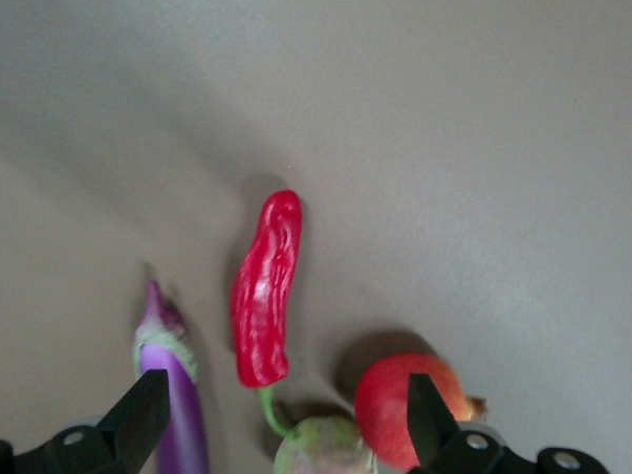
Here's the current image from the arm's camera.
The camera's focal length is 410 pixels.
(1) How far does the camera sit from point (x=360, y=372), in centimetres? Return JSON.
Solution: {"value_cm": 30.9}
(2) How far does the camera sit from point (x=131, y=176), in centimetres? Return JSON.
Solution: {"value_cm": 27.0}
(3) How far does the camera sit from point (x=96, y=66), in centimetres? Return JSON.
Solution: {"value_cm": 25.4}
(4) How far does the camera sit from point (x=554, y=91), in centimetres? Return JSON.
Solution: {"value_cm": 26.2}
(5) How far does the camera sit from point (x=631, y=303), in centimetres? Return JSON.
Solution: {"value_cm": 29.8}
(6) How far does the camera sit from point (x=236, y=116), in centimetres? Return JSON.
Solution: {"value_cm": 26.2}
